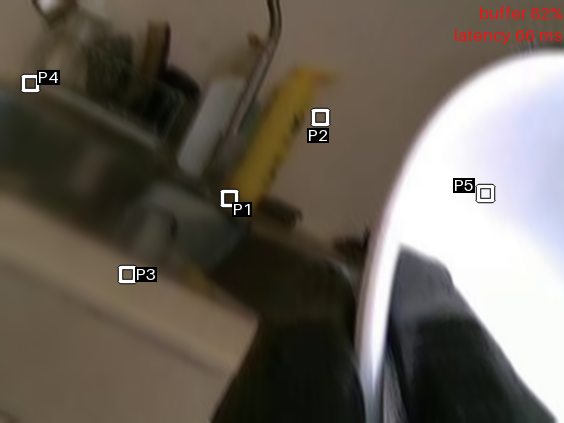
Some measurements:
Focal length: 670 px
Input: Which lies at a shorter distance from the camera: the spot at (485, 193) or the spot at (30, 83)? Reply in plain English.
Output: The spot at (485, 193) and the spot at (30, 83) differ in depth, and the closer of them is the spot at (485, 193).
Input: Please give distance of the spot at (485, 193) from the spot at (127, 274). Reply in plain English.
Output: Between the spot at (485, 193) and the spot at (127, 274), the distance is 26.9 cm.
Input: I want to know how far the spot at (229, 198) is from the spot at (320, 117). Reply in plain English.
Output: The Euclidean distance from the spot at (229, 198) to the spot at (320, 117) measures 17.3 cm.
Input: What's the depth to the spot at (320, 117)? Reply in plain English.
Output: The range from the camera to the spot at (320, 117) is 88.7 cm.
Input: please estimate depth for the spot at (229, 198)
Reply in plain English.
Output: In camera coordinates, the spot at (229, 198) has a depth of 81.5 cm.
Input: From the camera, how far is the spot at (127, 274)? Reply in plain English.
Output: The range from the camera to the spot at (127, 274) is 36.8 cm.
